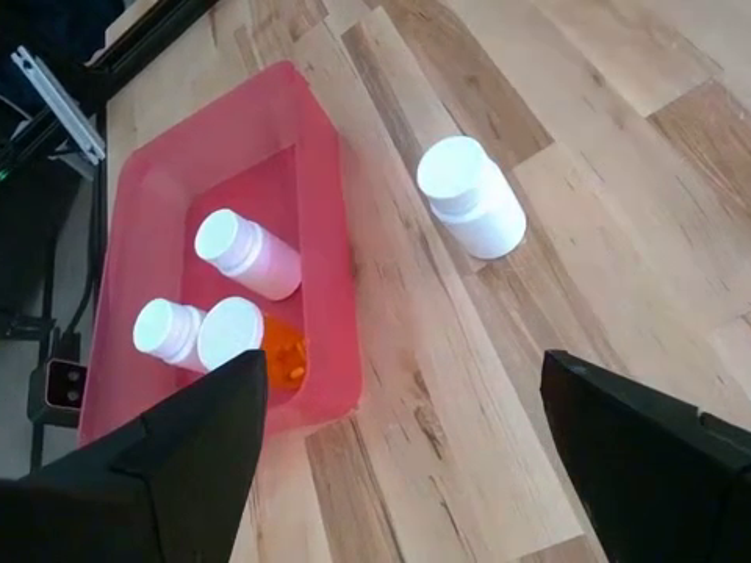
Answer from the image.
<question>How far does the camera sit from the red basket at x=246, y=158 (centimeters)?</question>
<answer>It's about 44.1cm away.</answer>
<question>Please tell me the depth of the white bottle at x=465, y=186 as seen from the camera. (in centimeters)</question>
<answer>The depth is 24.1cm.</answer>
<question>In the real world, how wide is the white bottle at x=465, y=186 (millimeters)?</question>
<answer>Best guess: 38mm.</answer>
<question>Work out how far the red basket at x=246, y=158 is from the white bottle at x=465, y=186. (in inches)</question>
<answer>Just about 10.1in.</answer>
